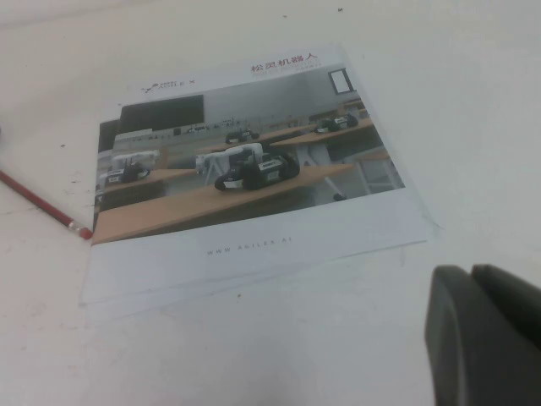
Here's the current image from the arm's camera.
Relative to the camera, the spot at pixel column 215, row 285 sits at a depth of 12.1 inches.
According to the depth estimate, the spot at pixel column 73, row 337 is 11.7 inches from the camera.
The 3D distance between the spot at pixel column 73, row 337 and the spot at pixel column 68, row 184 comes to 6.3 inches.
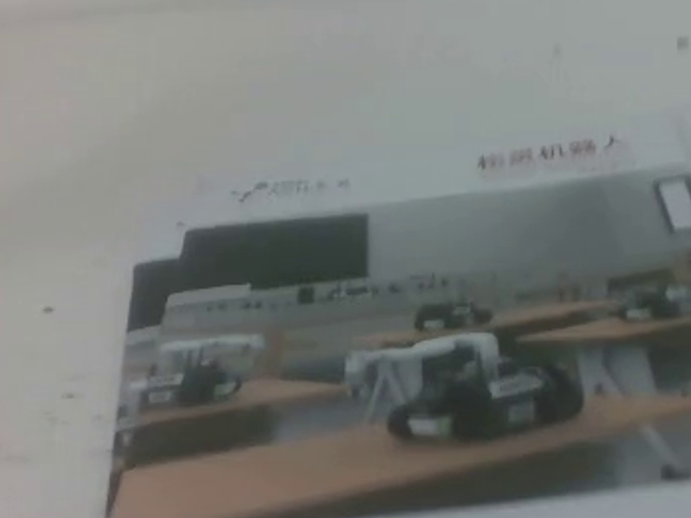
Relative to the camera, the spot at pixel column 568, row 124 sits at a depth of 21.7 inches.
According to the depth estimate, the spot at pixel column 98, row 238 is 21.2 inches from the camera.
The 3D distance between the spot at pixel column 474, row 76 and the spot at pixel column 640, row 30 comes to 3.6 inches.
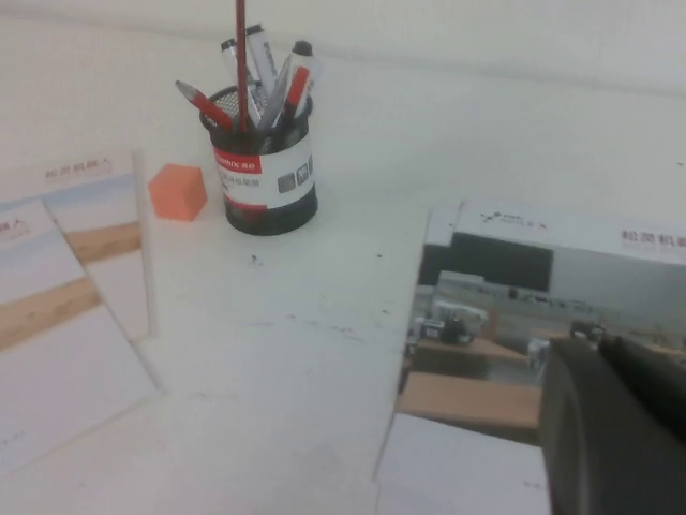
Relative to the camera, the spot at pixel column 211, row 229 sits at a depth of 22.5 inches.
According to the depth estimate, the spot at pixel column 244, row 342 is 18.3 inches from the camera.
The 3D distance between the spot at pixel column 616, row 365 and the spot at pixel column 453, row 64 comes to 28.7 inches.
